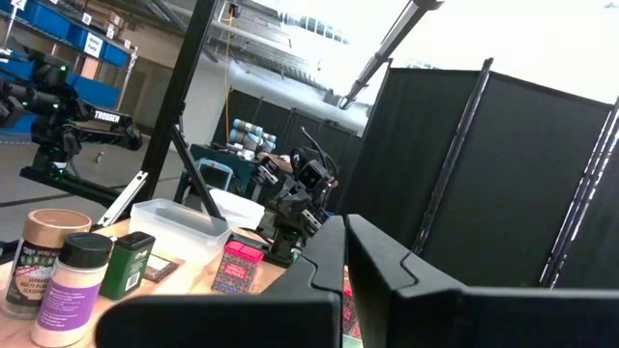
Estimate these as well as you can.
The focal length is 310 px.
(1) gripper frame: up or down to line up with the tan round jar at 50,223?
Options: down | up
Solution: down
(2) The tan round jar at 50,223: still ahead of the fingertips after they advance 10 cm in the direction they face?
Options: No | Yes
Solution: Yes
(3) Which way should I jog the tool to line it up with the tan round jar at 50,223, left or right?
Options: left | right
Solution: left
